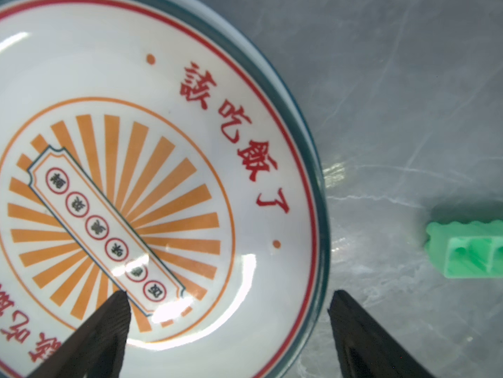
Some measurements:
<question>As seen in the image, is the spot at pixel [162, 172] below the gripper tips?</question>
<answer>No</answer>
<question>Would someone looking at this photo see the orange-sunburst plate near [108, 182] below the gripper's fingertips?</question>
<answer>No</answer>
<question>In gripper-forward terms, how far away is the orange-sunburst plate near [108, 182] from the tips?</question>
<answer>2.8 cm</answer>
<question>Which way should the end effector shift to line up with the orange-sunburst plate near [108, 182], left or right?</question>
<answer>Left</answer>
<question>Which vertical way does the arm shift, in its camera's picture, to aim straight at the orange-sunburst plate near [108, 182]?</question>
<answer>Up</answer>
